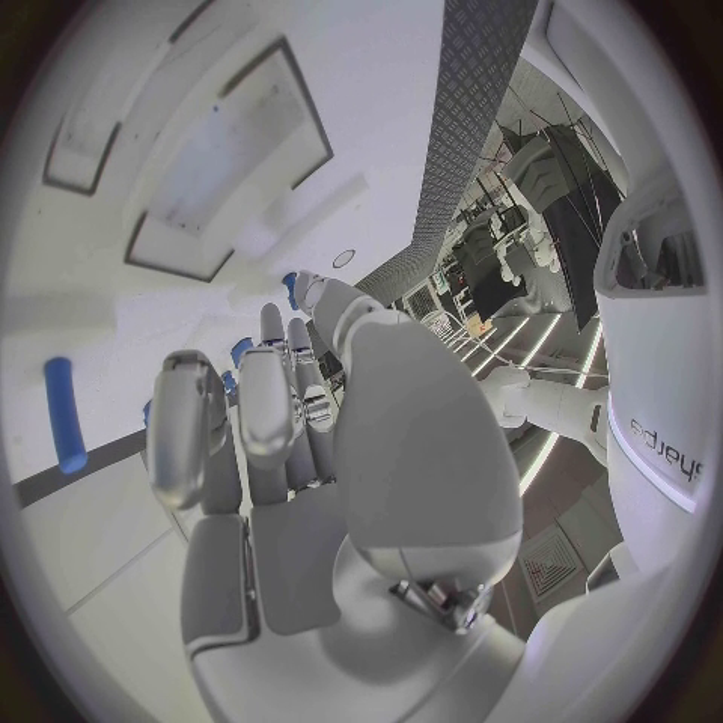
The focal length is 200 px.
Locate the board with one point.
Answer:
[91, 300]

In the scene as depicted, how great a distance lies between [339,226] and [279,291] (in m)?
0.064

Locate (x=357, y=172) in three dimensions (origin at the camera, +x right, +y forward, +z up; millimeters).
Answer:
(2, 96, 86)

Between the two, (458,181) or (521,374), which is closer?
(458,181)

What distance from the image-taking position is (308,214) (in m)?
0.103

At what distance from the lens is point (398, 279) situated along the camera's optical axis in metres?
0.404

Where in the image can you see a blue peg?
(61, 416)

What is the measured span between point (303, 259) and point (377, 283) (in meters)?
0.224

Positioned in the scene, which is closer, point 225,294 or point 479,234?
point 225,294

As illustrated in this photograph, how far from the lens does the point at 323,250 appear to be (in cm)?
14.6

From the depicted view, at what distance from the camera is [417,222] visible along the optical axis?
211 millimetres

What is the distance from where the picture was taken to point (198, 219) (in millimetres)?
49

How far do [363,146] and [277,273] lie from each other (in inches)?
3.45

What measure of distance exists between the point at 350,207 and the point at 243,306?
9.7 cm

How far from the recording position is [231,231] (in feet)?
0.209

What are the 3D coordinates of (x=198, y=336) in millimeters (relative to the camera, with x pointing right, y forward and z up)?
(-119, 127, 15)

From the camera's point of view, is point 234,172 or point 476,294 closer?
point 234,172

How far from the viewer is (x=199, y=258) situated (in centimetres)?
6.1

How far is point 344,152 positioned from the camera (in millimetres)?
79
